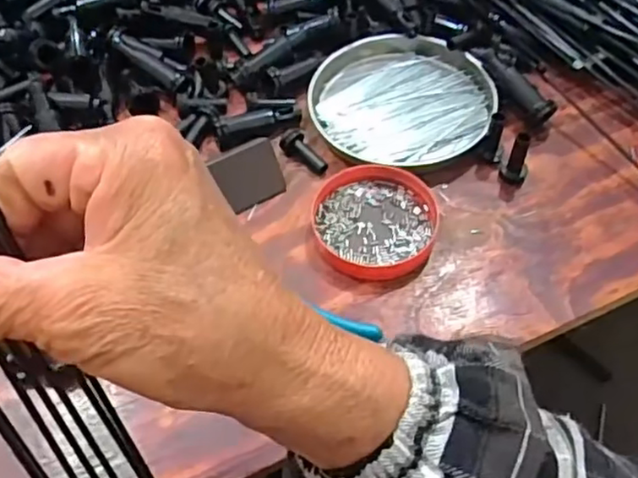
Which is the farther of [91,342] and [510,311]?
[510,311]

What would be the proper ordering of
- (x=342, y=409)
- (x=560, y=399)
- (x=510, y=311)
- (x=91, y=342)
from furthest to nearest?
(x=560, y=399) > (x=510, y=311) > (x=342, y=409) > (x=91, y=342)

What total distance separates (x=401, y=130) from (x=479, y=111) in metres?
0.06

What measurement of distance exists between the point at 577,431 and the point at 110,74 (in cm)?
43.0

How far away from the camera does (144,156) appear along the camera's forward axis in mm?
174

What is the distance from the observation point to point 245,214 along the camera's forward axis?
442 mm

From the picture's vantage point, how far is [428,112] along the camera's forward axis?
488 mm

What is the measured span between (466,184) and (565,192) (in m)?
0.07

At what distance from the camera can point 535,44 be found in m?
0.53

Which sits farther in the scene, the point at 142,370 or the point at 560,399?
the point at 560,399

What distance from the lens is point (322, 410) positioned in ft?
0.60

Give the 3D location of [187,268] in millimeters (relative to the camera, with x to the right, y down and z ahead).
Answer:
(-35, 8, 170)

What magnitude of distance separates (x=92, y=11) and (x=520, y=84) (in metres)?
0.34

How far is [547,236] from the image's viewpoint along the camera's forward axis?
0.43 m

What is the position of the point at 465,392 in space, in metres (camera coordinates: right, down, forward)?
(0.045, 0.048, 0.201)

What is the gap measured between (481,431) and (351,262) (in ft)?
0.74

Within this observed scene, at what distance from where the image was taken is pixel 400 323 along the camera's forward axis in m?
0.39

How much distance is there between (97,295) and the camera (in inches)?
6.50

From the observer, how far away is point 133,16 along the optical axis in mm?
518

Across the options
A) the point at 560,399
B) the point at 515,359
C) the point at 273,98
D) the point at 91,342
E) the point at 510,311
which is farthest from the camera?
the point at 560,399

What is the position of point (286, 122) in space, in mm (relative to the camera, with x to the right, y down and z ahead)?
(-25, -86, 477)

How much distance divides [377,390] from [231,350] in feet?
0.16
